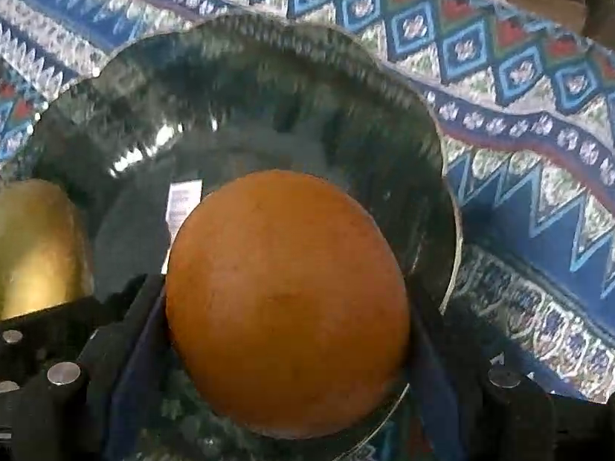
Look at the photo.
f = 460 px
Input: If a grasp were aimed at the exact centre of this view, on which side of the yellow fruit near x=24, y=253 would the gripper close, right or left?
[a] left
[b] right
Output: b
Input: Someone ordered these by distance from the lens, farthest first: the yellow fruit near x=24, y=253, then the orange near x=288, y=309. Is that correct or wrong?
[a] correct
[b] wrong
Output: a
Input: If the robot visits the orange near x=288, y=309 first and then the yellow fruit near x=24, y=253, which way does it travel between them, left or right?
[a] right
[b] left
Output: b
